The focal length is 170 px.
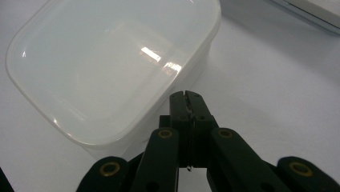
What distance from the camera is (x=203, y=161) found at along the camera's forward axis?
0.258ft

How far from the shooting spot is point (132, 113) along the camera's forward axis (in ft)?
0.494

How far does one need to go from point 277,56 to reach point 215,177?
13.5cm

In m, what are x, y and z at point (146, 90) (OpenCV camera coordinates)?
(-0.021, -0.005, 0.159)

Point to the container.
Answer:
(108,63)

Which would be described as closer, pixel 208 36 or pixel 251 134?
pixel 251 134

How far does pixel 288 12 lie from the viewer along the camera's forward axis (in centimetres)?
16.5

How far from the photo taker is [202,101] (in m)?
0.096

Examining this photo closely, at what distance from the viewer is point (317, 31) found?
15.6 cm

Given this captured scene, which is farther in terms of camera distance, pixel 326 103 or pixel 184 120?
pixel 326 103

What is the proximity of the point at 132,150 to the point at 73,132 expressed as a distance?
0.171 feet

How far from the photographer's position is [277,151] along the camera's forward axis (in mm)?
134

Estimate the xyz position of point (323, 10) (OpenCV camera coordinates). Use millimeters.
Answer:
(131, -73, 147)

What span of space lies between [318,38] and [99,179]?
201 mm

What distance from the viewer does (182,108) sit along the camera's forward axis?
0.092 m

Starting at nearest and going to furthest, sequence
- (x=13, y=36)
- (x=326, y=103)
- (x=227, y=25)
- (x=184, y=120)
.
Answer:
(x=184, y=120), (x=326, y=103), (x=227, y=25), (x=13, y=36)

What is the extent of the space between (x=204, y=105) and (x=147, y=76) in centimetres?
8.5

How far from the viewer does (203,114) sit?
8.4 centimetres
